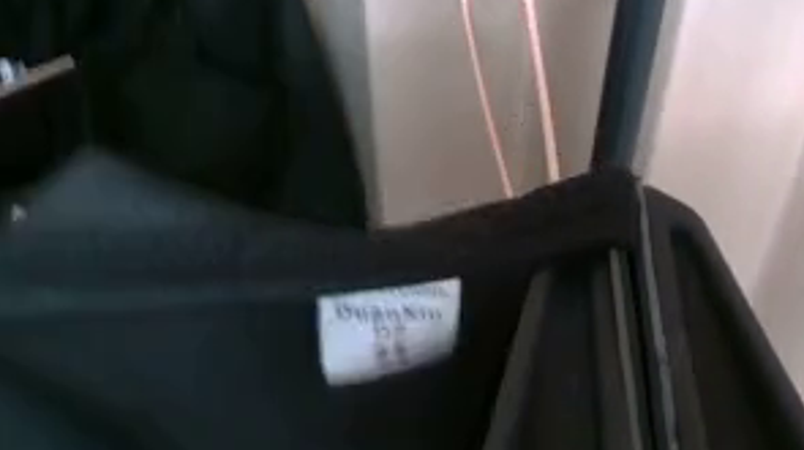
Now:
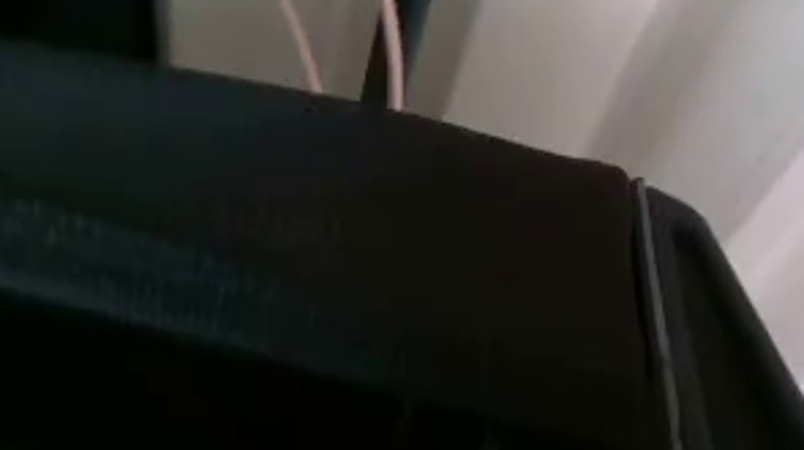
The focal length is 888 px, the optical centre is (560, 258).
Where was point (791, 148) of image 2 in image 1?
out of view
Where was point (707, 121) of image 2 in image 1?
out of view
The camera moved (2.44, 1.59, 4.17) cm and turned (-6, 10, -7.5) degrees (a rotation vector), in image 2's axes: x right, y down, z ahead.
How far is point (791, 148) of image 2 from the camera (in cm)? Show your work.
Same point in image 1: out of view, so can't triangulate
Depth by eye: about 61.4 cm
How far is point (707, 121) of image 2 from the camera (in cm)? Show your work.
Same point in image 1: out of view, so can't triangulate
Depth by eye: about 62.7 cm
